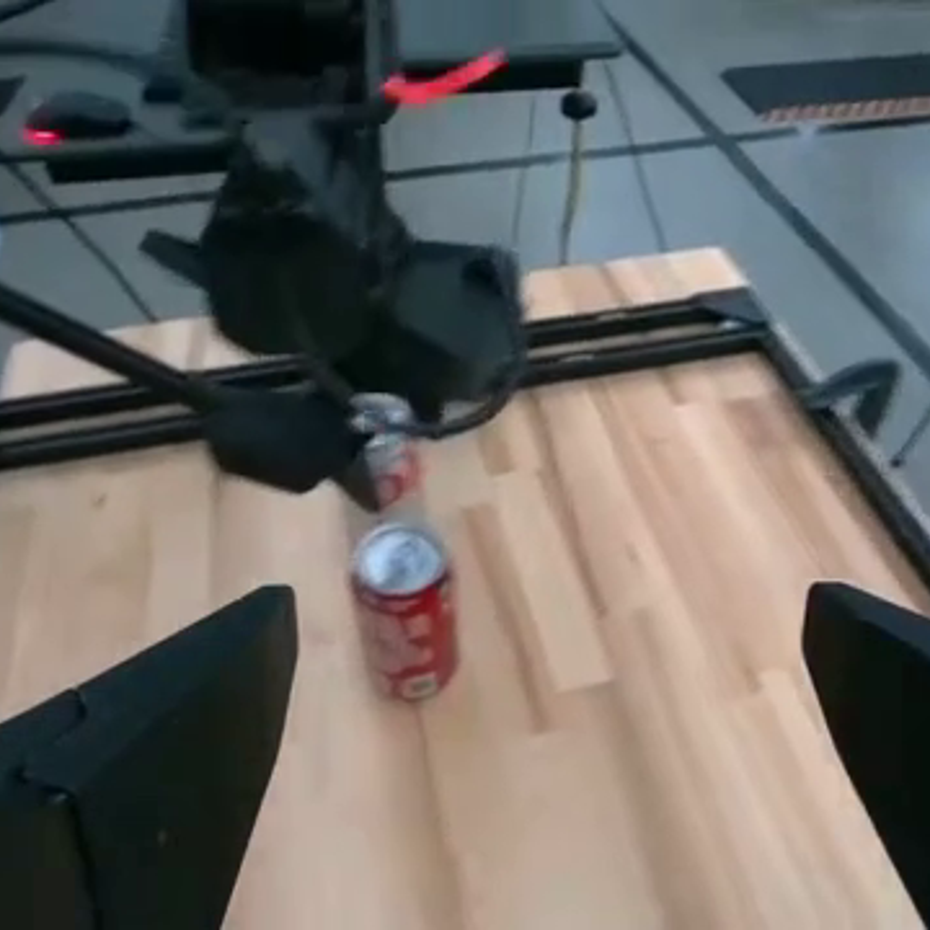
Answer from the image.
The side of the gripper that the red can near 399,559 is on is the left.
To be level with the red can near 399,559, the gripper must still advance 353 mm.
